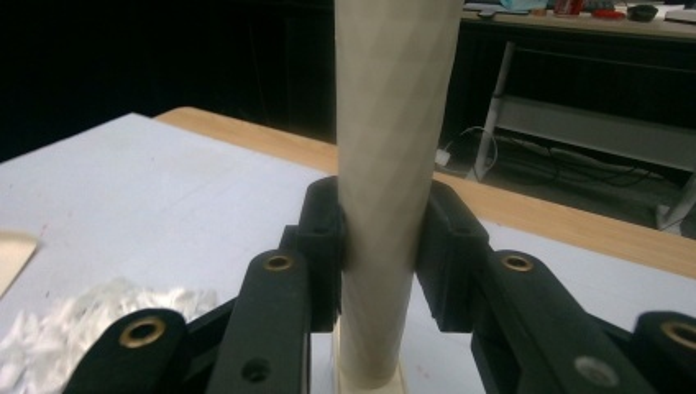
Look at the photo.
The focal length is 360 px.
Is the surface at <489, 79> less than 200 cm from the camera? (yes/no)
Yes
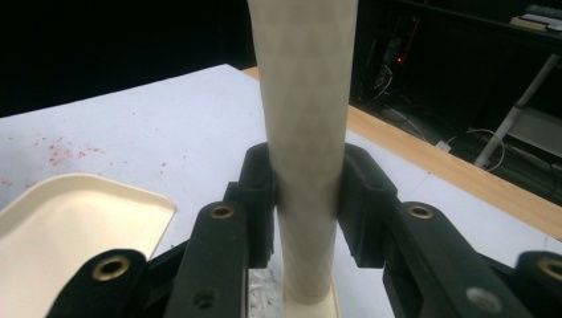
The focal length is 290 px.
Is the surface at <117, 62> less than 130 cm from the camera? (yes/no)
Yes
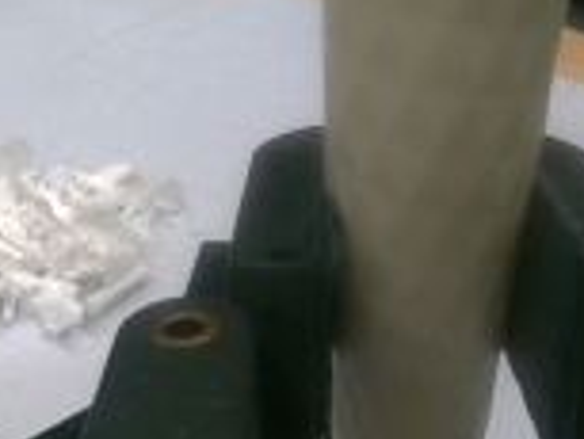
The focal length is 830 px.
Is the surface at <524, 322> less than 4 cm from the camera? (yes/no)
No
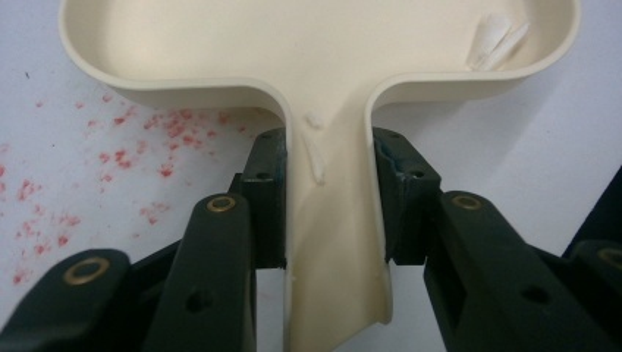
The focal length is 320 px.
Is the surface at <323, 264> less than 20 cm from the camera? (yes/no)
Yes
